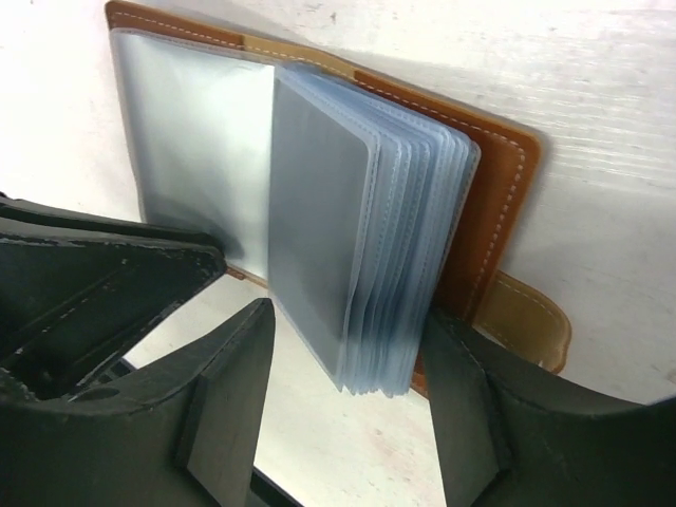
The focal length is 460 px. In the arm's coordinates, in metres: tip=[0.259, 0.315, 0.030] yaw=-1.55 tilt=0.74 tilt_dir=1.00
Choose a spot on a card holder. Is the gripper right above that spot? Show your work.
Card holder: pixel (509, 147)
Going straight down, the gripper lands at: (346, 308)
Error right in the picture ≈ 0.039 m
Error up in the picture ≈ 0.055 m
Picture right, in the arm's axes = (cos(yaw), sin(yaw)) = (cos(-1.55), sin(-1.55)) = (0.021, -1.000)
Picture up, in the arm's axes = (-sin(yaw), cos(yaw)) = (1.000, 0.021)
Move = error right * picture right + error up * picture up = 0.039 * (0.021, -1.000) + 0.055 * (1.000, 0.021) = (0.056, -0.038) m
Goal = tip + move = (0.259, 0.315) + (0.056, -0.038) = (0.315, 0.277) m
Distance to move = sqrt(0.056^2 + (-0.038)^2) = 0.068 m
Lined up (within 0.02 m)? 0.068 >= 0.02, so no
